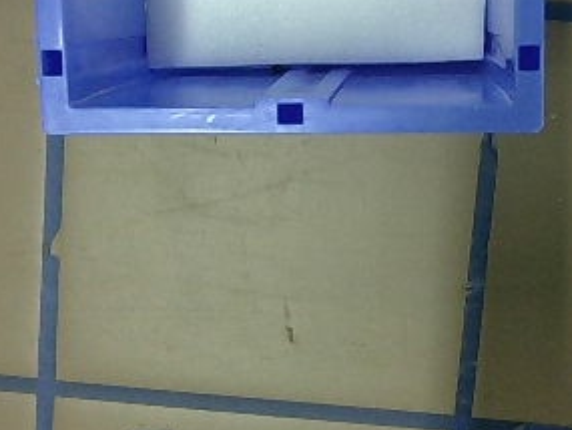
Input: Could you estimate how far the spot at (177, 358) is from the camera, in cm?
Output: 56
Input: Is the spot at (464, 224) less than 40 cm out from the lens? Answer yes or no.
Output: no
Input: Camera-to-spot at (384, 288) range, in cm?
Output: 53
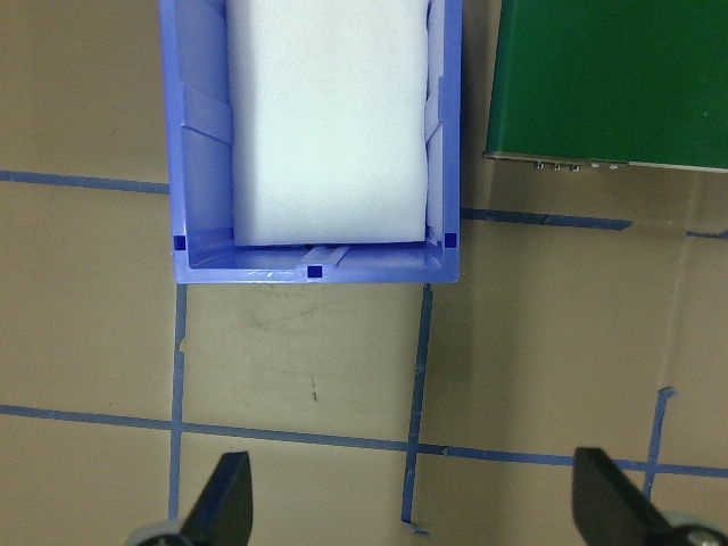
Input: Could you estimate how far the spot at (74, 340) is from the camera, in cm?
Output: 54
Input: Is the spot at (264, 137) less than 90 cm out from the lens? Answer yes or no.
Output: yes
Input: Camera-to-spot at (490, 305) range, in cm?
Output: 51
